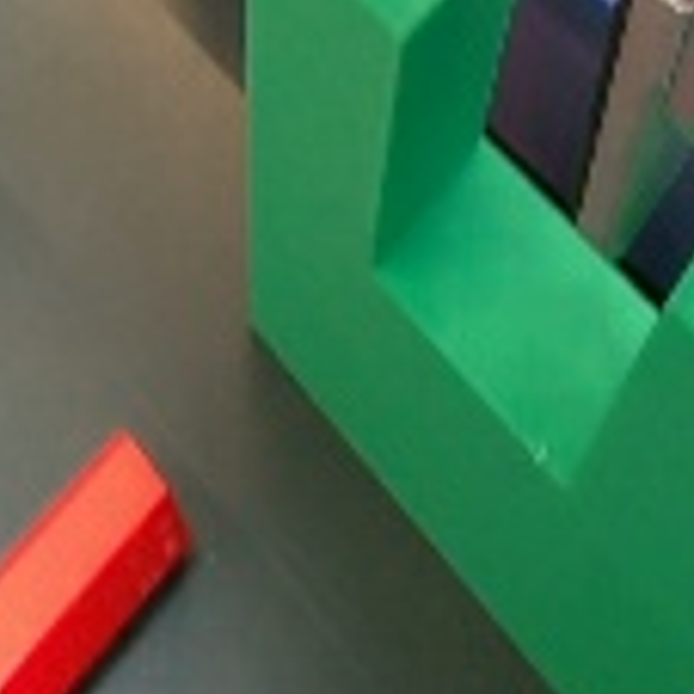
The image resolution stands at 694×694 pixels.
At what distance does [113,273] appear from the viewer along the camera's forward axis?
21.7 cm

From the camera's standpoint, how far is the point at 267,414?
209 mm

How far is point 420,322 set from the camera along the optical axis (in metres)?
0.157

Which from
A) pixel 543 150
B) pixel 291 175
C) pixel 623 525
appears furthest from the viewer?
pixel 543 150

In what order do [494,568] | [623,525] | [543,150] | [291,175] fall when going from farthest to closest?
1. [543,150]
2. [494,568]
3. [291,175]
4. [623,525]

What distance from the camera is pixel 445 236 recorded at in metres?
0.163

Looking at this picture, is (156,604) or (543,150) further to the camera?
(543,150)

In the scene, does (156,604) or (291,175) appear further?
(156,604)

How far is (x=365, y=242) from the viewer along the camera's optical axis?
15.6 cm

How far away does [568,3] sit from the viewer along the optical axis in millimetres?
193

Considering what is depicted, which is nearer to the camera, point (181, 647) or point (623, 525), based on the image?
point (623, 525)

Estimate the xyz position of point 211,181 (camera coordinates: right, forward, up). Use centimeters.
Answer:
(-3.2, 22.7, 3.0)

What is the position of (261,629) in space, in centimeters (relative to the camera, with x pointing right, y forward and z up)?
(-1.7, 19.3, -4.1)

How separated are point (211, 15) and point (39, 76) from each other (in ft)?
0.148

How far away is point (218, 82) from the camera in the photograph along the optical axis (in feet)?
0.779

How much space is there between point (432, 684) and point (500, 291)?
0.065 metres

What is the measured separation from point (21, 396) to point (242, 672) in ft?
0.211

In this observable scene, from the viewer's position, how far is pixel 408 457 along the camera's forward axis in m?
0.187

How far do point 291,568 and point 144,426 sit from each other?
39 mm

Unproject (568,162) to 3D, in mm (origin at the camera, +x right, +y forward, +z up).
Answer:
(51, 220, 32)

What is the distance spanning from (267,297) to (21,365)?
0.183 feet

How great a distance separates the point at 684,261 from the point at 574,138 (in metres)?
0.032

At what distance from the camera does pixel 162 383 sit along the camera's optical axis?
0.209 m
